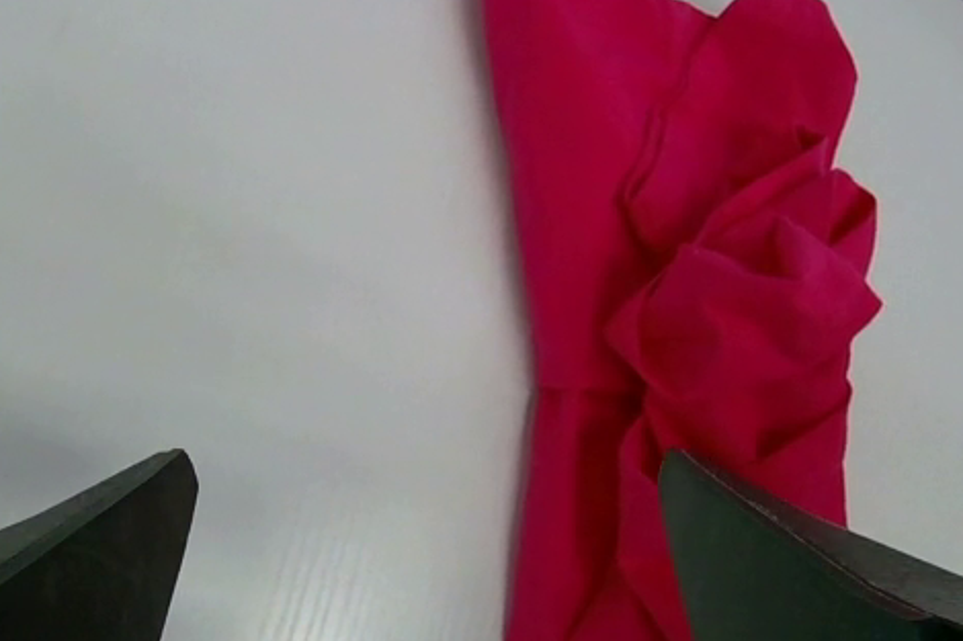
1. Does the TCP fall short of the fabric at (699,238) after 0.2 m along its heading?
nope
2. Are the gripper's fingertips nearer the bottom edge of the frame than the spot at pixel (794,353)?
yep
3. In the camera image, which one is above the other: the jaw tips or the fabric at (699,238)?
the fabric at (699,238)
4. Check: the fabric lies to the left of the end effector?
nope
